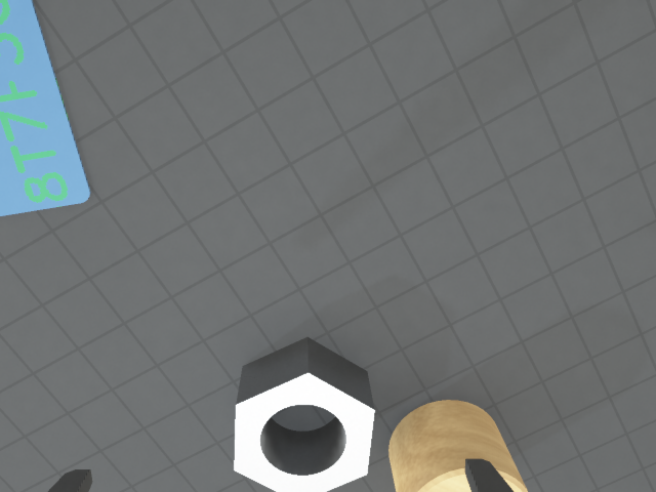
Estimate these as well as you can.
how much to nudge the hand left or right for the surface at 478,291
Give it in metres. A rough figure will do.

right 0.06

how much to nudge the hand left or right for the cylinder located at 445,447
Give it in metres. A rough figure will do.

right 0.05

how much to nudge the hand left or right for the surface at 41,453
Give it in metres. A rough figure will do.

left 0.08

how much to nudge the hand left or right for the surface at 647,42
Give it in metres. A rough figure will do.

right 0.10

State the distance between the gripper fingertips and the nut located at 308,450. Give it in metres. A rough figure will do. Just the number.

0.04

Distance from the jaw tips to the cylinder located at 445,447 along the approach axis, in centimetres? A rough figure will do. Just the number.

2

